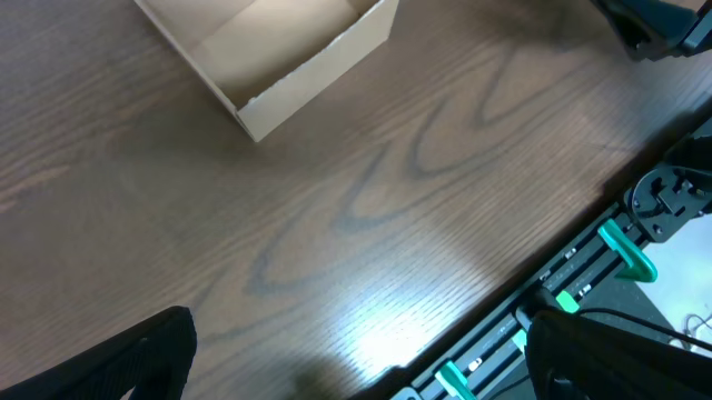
Identify whether the box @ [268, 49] is left or right of the gripper in the image. Answer in a sentence.
The box lies to the gripper's left.
What depth does the camera see the box at in centimetres? Answer in a sentence.
The box lies at roughly 40.1 centimeters from the camera.
Does pointing the jaws straight at the box require an upward or a downward shift in the gripper camera image? Answer in a sentence.
In the camera picture, the jaws need to travel toward the box by going up.
